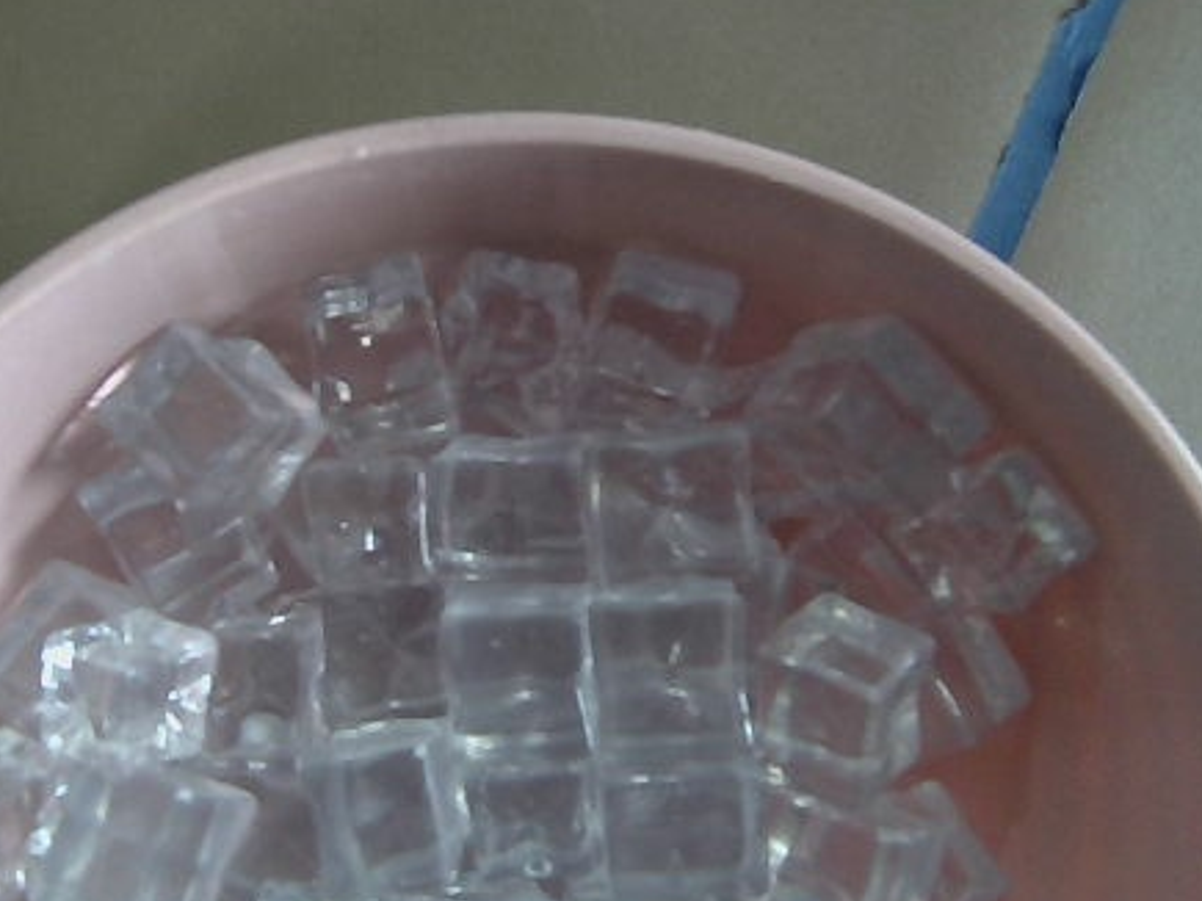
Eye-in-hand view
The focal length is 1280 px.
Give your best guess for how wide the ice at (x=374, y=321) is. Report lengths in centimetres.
My estimate is 2.0 cm.

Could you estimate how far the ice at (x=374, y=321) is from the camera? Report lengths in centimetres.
19.8 cm or so.

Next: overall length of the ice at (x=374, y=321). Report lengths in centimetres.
around 2.8 cm

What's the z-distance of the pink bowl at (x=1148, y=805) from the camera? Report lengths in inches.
Roughly 7.4 in from the viewpoint.

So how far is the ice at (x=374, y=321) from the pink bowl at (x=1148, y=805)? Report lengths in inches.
Around 5.4 in.

